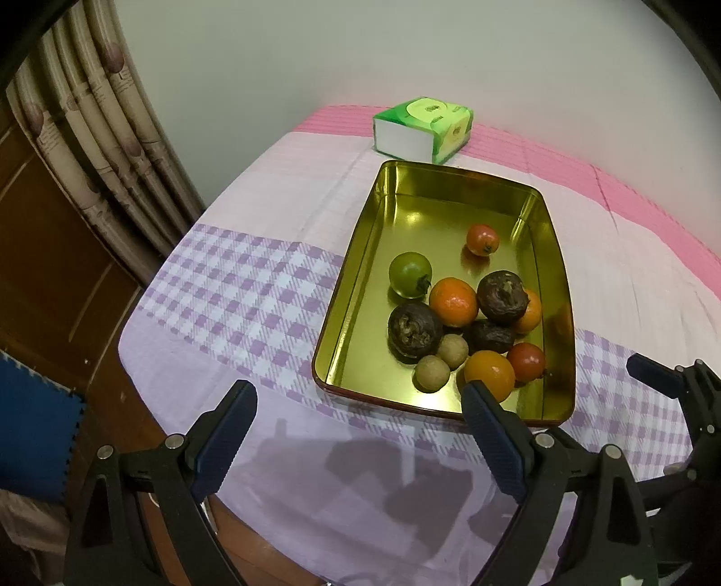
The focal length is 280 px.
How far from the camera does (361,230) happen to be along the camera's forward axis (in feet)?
0.742

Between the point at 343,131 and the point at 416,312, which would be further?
the point at 343,131

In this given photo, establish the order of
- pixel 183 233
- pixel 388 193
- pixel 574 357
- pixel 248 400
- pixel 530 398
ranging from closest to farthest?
1. pixel 248 400
2. pixel 574 357
3. pixel 530 398
4. pixel 388 193
5. pixel 183 233

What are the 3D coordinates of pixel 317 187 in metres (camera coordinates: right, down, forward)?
(-0.051, -0.149, 0.323)

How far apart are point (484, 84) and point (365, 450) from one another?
0.563 m

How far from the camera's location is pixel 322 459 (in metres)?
0.176

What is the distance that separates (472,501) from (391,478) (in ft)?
0.210

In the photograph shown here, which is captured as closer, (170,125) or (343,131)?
(343,131)

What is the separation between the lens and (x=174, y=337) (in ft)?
0.766

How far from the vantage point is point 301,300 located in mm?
240

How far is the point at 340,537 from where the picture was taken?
5.70 inches

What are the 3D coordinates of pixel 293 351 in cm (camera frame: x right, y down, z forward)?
(-5.3, 3.6, 21.8)

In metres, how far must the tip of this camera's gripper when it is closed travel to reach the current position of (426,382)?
0.073

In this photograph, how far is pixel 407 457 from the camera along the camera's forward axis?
17.3cm

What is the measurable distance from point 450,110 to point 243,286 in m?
0.358

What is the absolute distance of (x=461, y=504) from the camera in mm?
150

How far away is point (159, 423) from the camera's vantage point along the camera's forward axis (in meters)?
0.189

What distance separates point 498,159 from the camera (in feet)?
1.123

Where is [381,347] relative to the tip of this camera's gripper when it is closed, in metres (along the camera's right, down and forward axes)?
(0.017, -0.003, 0.084)

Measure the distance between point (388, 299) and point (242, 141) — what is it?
2.366 feet

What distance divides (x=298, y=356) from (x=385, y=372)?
0.069m

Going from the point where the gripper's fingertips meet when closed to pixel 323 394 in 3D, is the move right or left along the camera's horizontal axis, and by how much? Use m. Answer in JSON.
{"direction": "left", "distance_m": 0.026}

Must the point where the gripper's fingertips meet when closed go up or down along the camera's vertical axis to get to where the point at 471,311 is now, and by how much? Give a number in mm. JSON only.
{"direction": "up", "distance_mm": 31}

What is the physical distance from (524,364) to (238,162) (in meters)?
0.893

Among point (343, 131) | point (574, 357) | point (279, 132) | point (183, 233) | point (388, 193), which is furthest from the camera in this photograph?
point (183, 233)

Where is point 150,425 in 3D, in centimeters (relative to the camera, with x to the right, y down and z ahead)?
(-70.3, 40.1, 67.6)

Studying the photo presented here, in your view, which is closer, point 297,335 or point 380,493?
point 380,493
